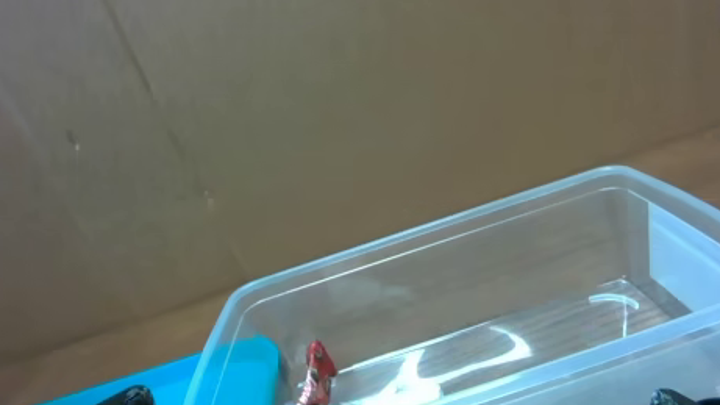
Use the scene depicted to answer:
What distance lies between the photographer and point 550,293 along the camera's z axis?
410 millimetres

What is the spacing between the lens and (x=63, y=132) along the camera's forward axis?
0.574 m

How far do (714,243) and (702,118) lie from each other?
447 mm

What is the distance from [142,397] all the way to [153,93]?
1.743 feet

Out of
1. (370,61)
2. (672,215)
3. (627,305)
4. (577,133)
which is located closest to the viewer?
(672,215)

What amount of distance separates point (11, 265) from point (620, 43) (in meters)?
0.765

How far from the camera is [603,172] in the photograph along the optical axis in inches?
14.74

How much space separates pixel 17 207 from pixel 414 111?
1.518 ft

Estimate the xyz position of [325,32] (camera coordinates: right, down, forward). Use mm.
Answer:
(-35, -183, 559)

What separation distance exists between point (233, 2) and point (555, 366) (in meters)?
0.479

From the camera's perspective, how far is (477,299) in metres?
0.415

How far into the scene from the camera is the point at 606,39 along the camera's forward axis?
58.3cm

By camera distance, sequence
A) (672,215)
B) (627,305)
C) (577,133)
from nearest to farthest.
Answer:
(672,215)
(627,305)
(577,133)

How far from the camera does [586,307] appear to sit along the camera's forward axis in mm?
388

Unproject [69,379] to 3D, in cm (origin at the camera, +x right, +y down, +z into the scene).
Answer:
(-32.4, 19.8, 57.9)

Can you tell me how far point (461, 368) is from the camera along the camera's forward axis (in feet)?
1.240

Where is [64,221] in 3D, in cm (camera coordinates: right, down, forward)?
(-33.9, 2.2, 60.8)

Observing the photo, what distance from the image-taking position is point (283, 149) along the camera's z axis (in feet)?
1.964

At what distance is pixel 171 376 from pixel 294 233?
0.219 metres

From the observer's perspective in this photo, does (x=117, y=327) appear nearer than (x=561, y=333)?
No

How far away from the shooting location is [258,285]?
15.44 inches

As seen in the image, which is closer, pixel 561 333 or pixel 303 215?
pixel 561 333

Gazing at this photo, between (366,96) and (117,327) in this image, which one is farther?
(117,327)
